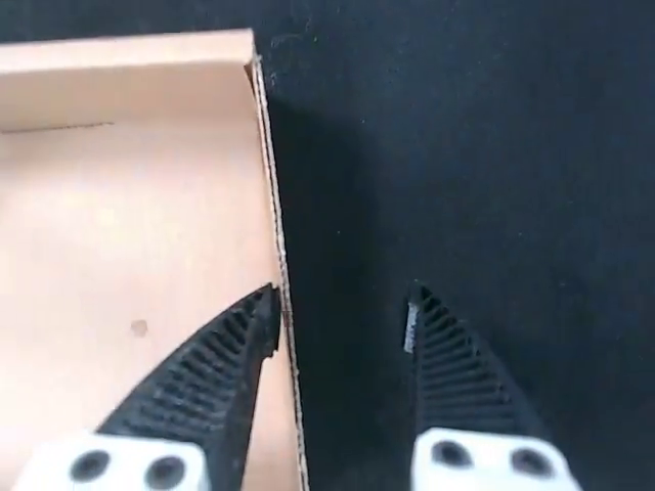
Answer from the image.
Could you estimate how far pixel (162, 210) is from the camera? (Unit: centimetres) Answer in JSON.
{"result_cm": 17.0}
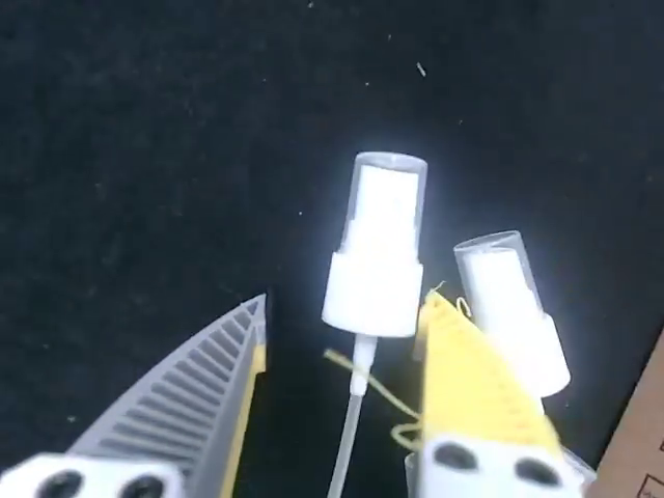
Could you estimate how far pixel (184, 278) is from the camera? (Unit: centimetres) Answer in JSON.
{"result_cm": 11.5}
